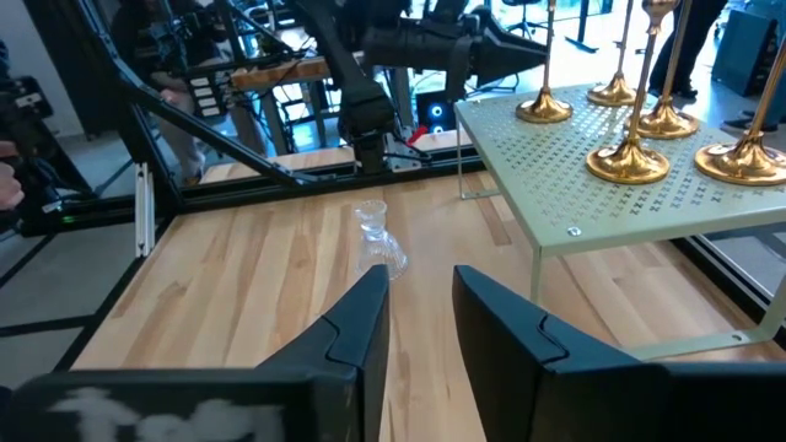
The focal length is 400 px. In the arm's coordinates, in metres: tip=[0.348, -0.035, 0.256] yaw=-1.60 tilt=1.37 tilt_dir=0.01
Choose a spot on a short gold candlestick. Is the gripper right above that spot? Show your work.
Short gold candlestick: at (667, 123)
Spot straight below the gripper: below the image
Offset right in the image: about 0.251 m
Offset up in the image: about 0.304 m
Image right, in the arm's axes = (cos(yaw), sin(yaw)) = (cos(-1.60), sin(-1.60)) = (-0.029, -1.000)
Image up, in the arm's axes = (-sin(yaw), cos(yaw)) = (1.000, -0.029)
Move = offset right * image right + offset up * image up = 0.251 * (-0.029, -1.000) + 0.304 * (1.000, -0.029) = (0.297, -0.260) m
Target = tip + move = (0.348, -0.035) + (0.297, -0.260) = (0.645, -0.295) m
Distance to move = sqrt(0.297^2 + (-0.260)^2) = 0.395 m
Lined up (within 0.02 m)? 0.395 >= 0.02, so no
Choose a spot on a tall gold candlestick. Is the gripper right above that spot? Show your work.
Tall gold candlestick: at (743, 163)
Spot straight below the gripper: below the image
Offset right in the image: about 0.259 m
Offset up in the image: about 0.212 m
Image right, in the arm's axes = (cos(yaw), sin(yaw)) = (cos(-1.60), sin(-1.60)) = (-0.029, -1.000)
Image up, in the arm's axes = (-sin(yaw), cos(yaw)) = (1.000, -0.029)
Move = offset right * image right + offset up * image up = 0.259 * (-0.029, -1.000) + 0.212 * (1.000, -0.029) = (0.204, -0.265) m
Target = tip + move = (0.348, -0.035) + (0.204, -0.265) = (0.552, -0.300) m
Distance to move = sqrt(0.204^2 + (-0.265)^2) = 0.334 m
Lined up (within 0.02 m)? 0.334 >= 0.02, so no
